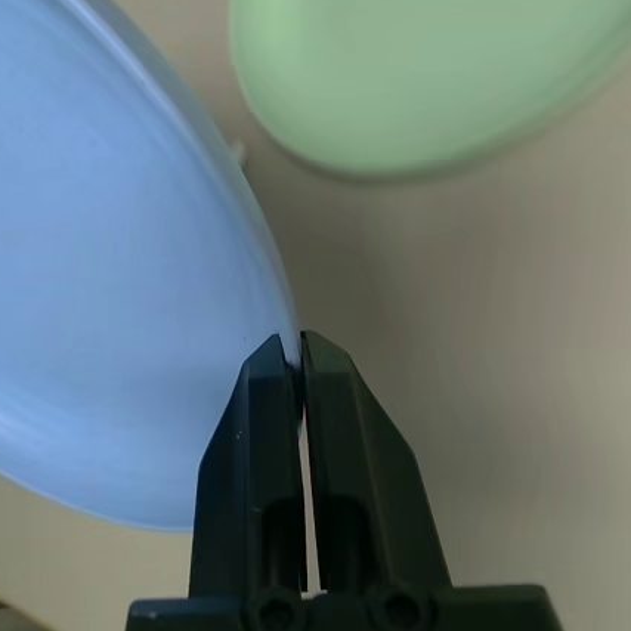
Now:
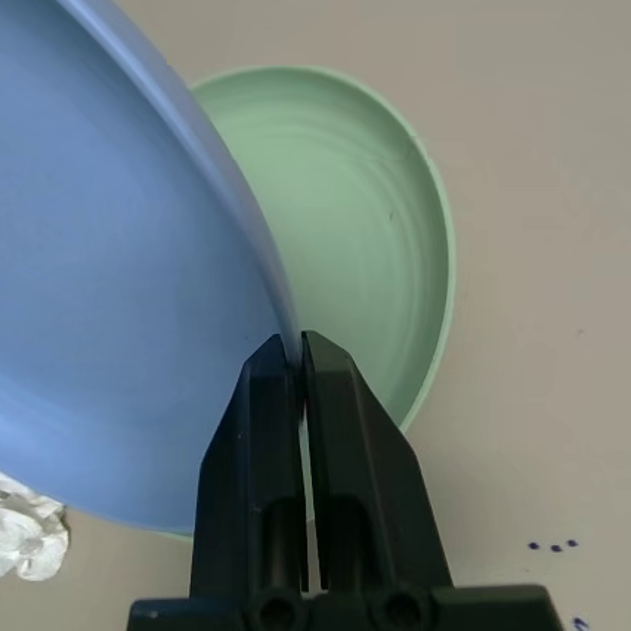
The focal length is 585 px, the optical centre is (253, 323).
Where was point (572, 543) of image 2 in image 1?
out of view
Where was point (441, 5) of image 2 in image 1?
out of view
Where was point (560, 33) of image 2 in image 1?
out of view
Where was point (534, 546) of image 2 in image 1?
out of view
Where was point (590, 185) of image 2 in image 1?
out of view
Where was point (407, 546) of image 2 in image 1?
on the gripper
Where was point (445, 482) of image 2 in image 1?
out of view
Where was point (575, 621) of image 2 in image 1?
out of view
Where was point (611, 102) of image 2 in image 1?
out of view
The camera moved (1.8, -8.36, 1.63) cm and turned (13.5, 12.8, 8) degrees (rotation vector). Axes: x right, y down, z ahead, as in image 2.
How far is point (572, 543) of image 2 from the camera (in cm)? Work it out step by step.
Same point in image 1: out of view, so can't triangulate
Depth ≈ 17.2 cm
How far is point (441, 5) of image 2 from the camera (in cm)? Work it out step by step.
Same point in image 1: out of view, so can't triangulate
Depth ≈ 23.0 cm
